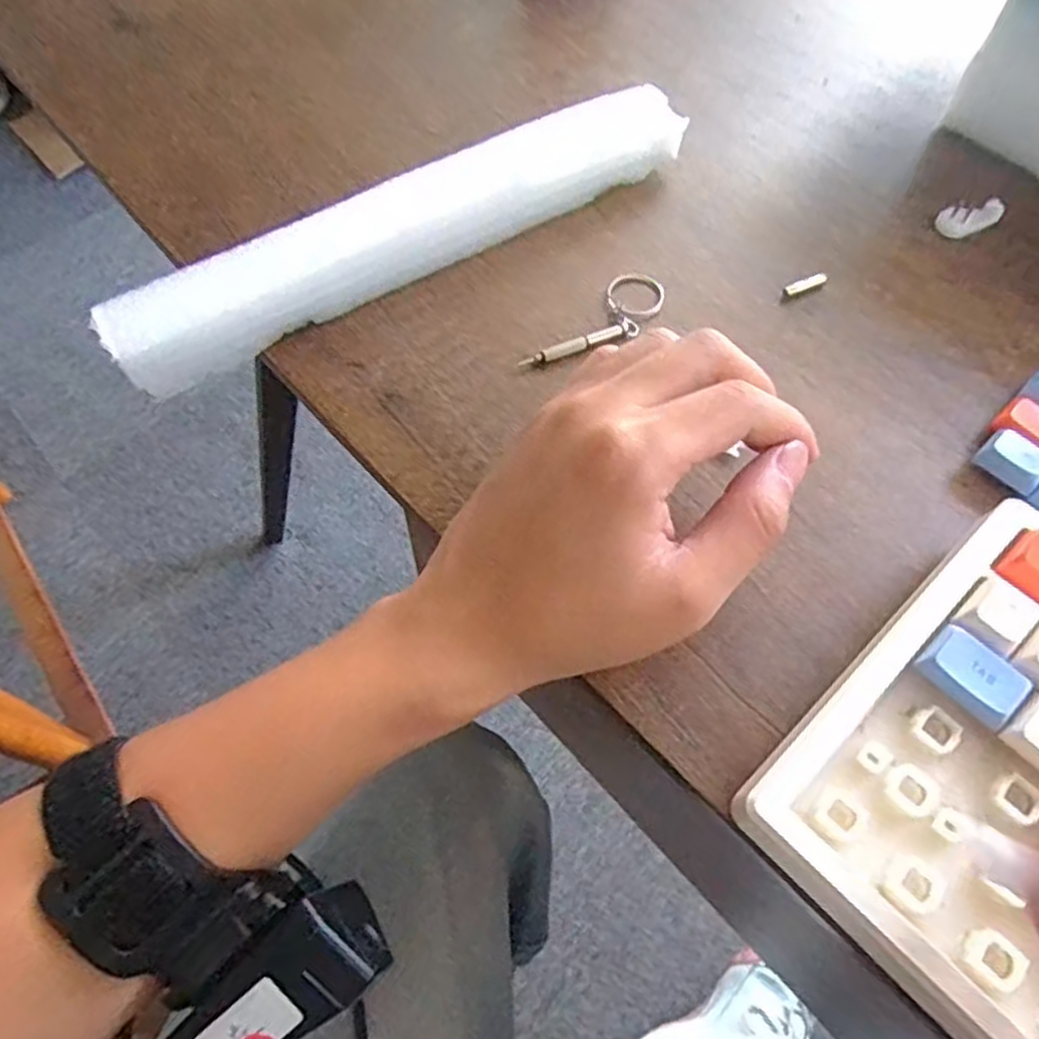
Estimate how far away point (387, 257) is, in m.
0.31
